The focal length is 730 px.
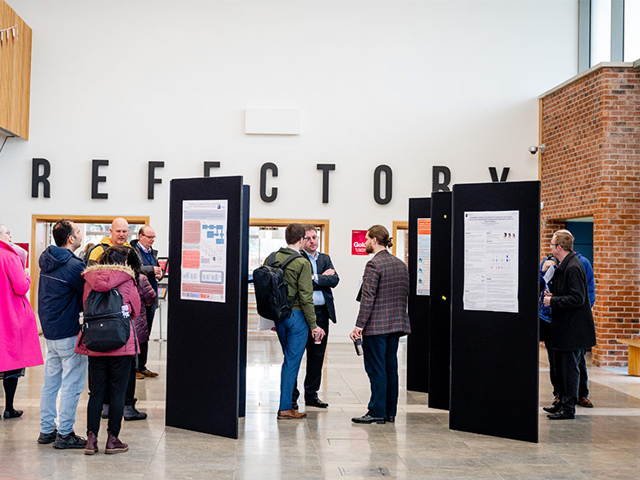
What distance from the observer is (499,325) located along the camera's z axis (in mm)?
5517

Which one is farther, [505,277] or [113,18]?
[113,18]

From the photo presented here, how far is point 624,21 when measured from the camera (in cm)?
1054

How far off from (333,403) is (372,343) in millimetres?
1193

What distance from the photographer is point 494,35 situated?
11.8 meters

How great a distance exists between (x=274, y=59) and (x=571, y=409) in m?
7.34

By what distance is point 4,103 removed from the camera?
10.2m

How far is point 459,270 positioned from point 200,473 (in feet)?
8.17

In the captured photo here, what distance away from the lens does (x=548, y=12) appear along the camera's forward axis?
11.8 metres

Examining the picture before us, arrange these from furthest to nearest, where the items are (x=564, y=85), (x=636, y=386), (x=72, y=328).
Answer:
(x=564, y=85)
(x=636, y=386)
(x=72, y=328)

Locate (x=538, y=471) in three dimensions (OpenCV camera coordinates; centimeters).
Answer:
(139, 147, 469)

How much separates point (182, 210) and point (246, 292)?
81 cm

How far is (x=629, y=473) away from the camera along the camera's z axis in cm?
471

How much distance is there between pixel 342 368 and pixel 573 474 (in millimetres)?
4460

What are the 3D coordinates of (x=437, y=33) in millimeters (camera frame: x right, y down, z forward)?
(1866, -3279, 11702)

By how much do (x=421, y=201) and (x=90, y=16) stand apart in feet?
22.4

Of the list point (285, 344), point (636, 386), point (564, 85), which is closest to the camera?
point (285, 344)

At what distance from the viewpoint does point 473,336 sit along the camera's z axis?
5.65 metres

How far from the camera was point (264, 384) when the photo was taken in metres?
7.62

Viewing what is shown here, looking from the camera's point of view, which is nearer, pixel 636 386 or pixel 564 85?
pixel 636 386

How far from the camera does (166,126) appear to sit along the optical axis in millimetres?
11347

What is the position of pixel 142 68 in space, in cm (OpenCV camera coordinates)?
(-276, -266, 1136)

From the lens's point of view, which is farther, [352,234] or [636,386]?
[352,234]
